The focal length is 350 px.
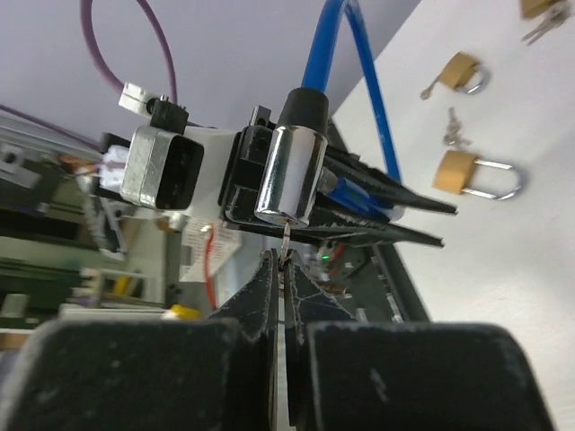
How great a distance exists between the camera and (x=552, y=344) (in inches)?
14.00

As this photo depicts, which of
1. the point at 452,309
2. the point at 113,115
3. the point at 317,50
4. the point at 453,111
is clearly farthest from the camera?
the point at 113,115

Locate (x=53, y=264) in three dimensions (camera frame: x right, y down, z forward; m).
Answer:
(-2.813, 0.575, 4.177)

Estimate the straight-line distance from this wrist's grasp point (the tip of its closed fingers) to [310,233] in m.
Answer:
0.08

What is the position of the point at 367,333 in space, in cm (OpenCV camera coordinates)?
(0.8, 1.1, 3.4)

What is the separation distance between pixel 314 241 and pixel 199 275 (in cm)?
90.4

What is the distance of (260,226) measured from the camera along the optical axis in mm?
216

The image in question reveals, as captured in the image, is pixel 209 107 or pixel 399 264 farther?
pixel 209 107

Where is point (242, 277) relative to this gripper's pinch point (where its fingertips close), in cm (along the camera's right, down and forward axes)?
(-12.3, 15.0, 82.1)

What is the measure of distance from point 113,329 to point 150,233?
5409mm

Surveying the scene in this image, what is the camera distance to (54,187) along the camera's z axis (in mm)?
790

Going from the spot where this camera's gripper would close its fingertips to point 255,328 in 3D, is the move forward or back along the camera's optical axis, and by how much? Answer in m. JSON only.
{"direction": "back", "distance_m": 0.079}

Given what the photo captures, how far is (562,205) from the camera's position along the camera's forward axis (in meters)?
0.38

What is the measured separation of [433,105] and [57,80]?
2.221 ft

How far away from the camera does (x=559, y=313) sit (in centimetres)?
35.6

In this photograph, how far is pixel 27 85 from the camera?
2.139 feet

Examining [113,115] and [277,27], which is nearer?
[277,27]

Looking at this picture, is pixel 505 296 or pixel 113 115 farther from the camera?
pixel 113 115

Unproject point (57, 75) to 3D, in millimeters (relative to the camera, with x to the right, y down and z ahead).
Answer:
(-429, -263, 647)

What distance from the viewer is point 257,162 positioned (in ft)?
0.66

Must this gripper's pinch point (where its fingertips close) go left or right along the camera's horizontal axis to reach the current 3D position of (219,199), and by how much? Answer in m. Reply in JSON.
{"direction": "left", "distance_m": 0.041}

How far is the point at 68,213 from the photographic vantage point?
13.829 ft

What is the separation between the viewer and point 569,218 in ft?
1.21

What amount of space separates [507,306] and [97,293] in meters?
4.68

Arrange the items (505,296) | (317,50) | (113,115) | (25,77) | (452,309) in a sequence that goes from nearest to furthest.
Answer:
1. (317,50)
2. (505,296)
3. (452,309)
4. (25,77)
5. (113,115)

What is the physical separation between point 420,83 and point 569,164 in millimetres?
278

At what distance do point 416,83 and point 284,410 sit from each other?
0.62 meters
